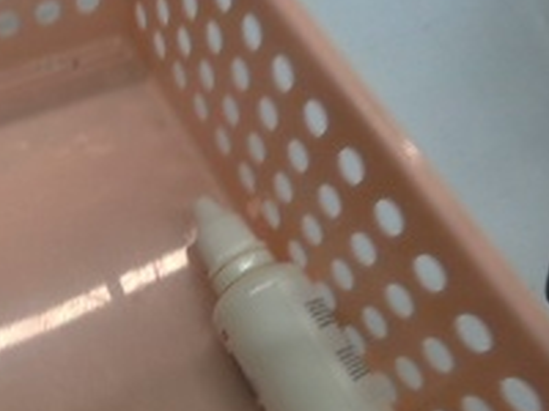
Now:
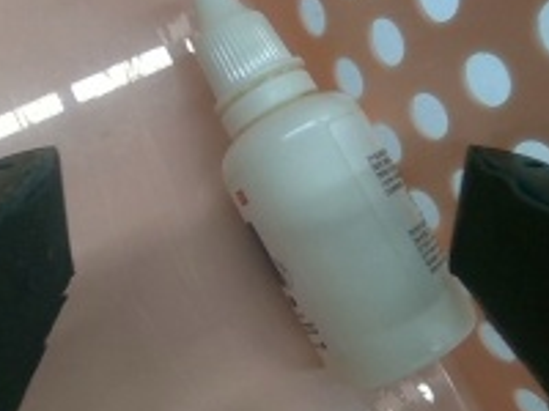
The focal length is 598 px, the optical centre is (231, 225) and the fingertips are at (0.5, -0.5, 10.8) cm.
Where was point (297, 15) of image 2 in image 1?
[263, 216]
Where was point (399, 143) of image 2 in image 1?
[332, 295]
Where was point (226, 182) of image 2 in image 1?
[215, 326]
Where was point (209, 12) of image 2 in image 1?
[204, 214]
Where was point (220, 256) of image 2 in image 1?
[214, 382]
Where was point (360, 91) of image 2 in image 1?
[305, 262]
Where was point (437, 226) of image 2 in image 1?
[363, 350]
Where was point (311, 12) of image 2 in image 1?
[270, 213]
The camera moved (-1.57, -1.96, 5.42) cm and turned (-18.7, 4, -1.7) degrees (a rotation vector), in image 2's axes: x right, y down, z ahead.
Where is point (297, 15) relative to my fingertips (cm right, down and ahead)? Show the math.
Match in image 1: (263, 216)
Lens distortion: small
With the camera's turn undone = (263, 216) rotated by (18.7, -4, 1.7) degrees = (225, 13)
Disparity in x = 225 - 297 = -72 px
Pixels from centre = 225 - 231 = -6 px
Depth = (focal length * move right - pixels from centre * move ahead) / disparity = (598 * (-1.57) - (-6) * 5.42) / (-72) = (-938.86 - (-32.52)) / (-72) = -906.34 / (-72) = 12.6 cm
Right of the camera = (x - centre x) * depth / focal length = (297 - 231) * 12.6 / 598 = 1.4 cm
Down from the camera = (y - centre y) * depth / focal length = (15 - 225) * 12.6 / 598 = -4.4 cm
From the fingertips = (right, down, depth) - fingertips = (1.4, -4.4, 12.6) - (0.5, -0.5, 10.8) = (0.9, -3.9, 1.8) cm
Between the fingers? no
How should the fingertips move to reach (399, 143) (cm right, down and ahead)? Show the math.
Match in image 1: (332, 295)
Lens distortion: small
With the camera's turn undone = (332, 295) rotated by (18.7, -4, 1.7) degrees = (291, 100)
Disparity in x = 291 - 399 = -108 px
Pixels from centre = 291 - 231 = 60 px
Depth = (focal length * move right - pixels from centre * move ahead) / disparity = (598 * (-1.57) - 60 * 5.42) / (-108) = (-938.86 - 325.2) / (-108) = -1264.06 / (-108) = 11.7 cm
Right of the camera = (x - centre x) * depth / focal length = (399 - 231) * 11.7 / 598 = 3.3 cm
Down from the camera = (y - centre y) * depth / focal length = (143 - 225) * 11.7 / 598 = -1.6 cm
From the fingertips = (right, down, depth) - fingertips = (3.3, -1.6, 11.7) - (0.5, -0.5, 10.8) = (2.8, -1.1, 0.9) cm
Between the fingers? maybe
